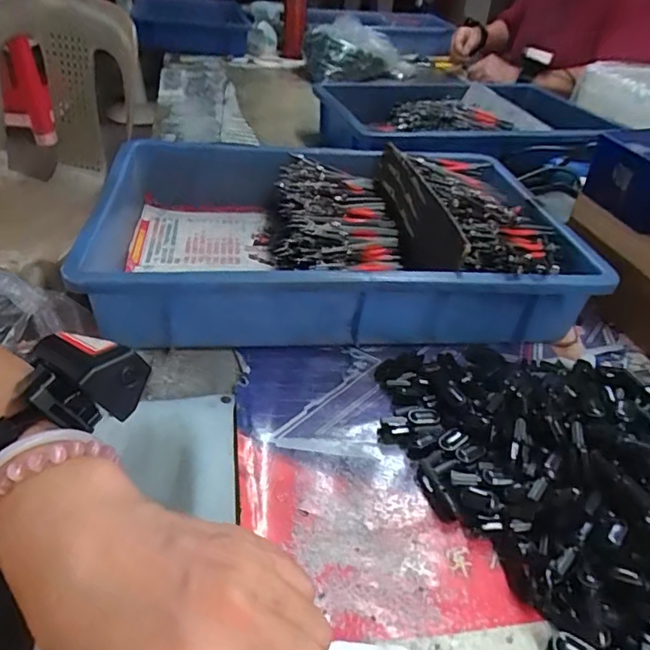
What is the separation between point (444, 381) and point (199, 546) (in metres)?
0.255

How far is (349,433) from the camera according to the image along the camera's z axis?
0.381m

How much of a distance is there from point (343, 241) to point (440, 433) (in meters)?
0.198

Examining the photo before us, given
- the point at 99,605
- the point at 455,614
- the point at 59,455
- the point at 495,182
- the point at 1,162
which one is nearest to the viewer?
the point at 99,605

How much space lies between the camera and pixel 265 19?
1491 mm

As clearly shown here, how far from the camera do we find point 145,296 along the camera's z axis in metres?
0.377

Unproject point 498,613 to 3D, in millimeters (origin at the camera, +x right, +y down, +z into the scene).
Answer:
(94, 157, 287)

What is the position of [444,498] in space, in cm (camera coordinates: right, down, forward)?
(7.5, 11.0, 33.4)

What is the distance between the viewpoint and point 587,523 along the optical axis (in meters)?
0.301

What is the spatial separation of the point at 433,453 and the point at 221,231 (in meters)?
0.362

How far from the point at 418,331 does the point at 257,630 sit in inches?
12.26

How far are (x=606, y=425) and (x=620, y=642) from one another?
125mm

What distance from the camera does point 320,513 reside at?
0.325 metres

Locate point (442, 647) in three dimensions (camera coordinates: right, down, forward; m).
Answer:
(0.060, 0.165, 0.270)

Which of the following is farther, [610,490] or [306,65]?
[306,65]

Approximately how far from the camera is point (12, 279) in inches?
20.17

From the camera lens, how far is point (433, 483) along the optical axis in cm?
34.1

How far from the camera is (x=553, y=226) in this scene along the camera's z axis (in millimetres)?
520

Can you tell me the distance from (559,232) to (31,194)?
1238 millimetres

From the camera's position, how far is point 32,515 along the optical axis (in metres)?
0.204

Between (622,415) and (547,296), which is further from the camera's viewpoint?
(547,296)

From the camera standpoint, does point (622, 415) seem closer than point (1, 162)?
Yes

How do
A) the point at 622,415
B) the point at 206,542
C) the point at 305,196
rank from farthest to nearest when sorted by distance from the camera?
1. the point at 305,196
2. the point at 622,415
3. the point at 206,542
